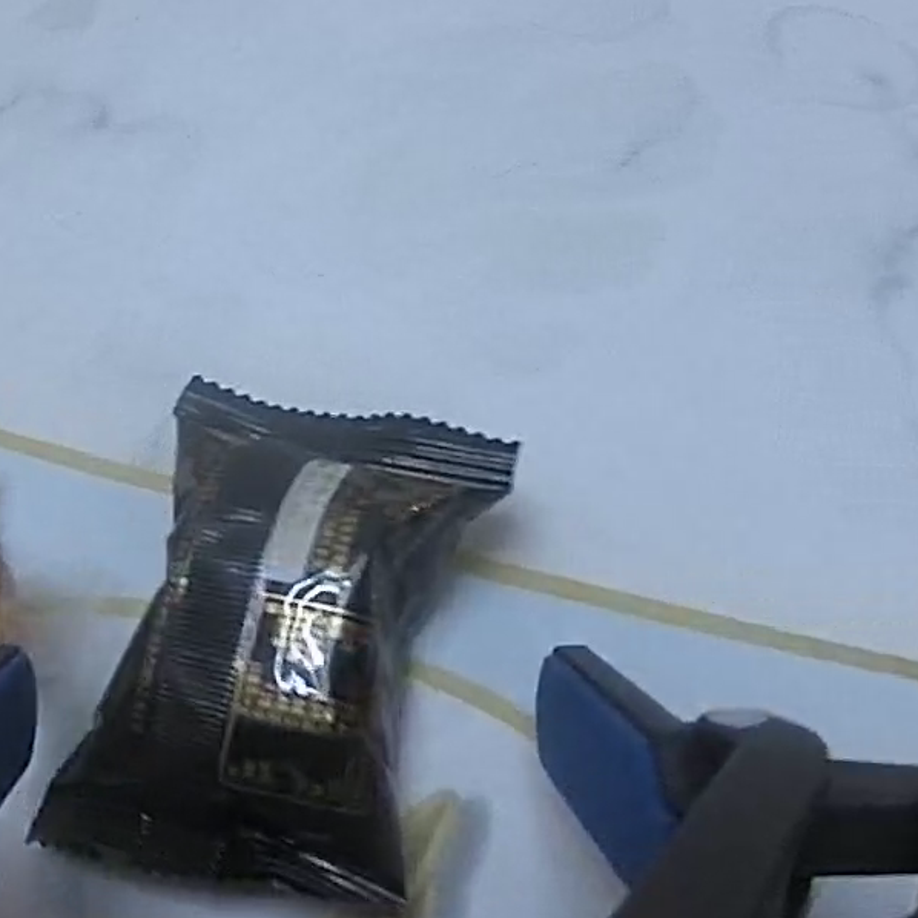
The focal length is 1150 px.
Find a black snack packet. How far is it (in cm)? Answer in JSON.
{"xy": [237, 754], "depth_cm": 15.3}
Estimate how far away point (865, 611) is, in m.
0.180
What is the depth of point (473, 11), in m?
0.287
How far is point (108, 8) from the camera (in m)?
0.301
